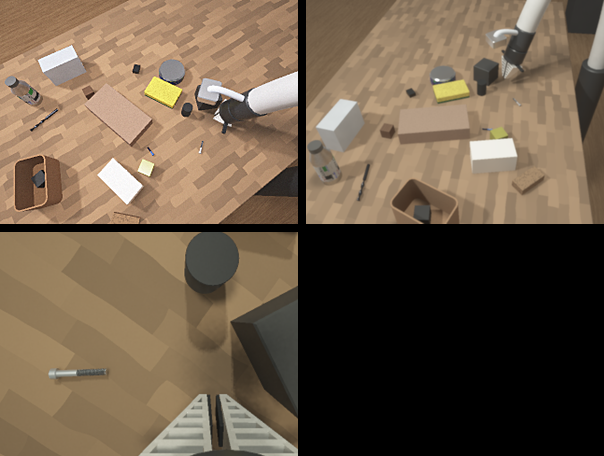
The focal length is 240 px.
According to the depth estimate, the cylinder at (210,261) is 0.123m from the camera.
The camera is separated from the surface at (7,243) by 0.184m.
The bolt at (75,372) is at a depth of 0.181m.
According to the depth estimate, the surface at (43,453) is 0.198m from the camera.
